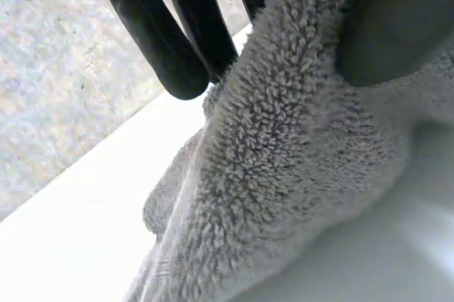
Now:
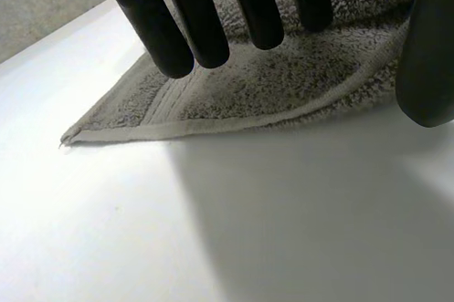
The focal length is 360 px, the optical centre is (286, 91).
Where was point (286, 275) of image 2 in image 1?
out of view
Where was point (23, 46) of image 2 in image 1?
[48, 180]
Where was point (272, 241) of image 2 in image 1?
out of view
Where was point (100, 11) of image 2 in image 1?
[117, 140]
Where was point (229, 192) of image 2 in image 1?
out of view
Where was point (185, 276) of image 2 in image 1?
out of view
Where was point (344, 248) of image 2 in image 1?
out of view
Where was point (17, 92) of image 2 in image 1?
[36, 262]
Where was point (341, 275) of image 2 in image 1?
out of view
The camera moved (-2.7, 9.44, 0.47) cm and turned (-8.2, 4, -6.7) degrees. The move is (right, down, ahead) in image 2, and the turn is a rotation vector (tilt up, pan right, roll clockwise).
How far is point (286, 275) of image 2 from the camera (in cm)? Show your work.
Same point in image 1: out of view, so can't triangulate
Estimated depth ≈ 10.2 cm
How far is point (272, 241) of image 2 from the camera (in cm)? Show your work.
Same point in image 1: out of view, so can't triangulate
Estimated depth ≈ 11.2 cm
